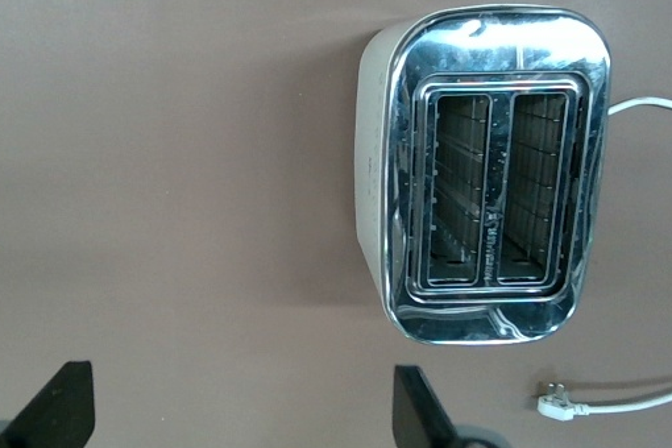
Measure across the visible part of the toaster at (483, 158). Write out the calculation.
True span: about 24.4 cm
Endpoints: (385, 311), (576, 14)
Apparent span = sqrt((576 - 385)^2 + (311 - 14)^2) = 353 px
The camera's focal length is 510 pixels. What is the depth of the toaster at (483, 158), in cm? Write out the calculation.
Depth = focal length * true span / apparent span = 510 * 24.4 / 353 = 35.3 cm
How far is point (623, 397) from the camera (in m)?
0.606
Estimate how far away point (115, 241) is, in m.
0.561
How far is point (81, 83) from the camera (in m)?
0.518
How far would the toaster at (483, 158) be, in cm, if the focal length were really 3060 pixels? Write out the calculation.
Depth = focal length * true span / apparent span = 3060 * 24.4 / 353 = 211.5 cm
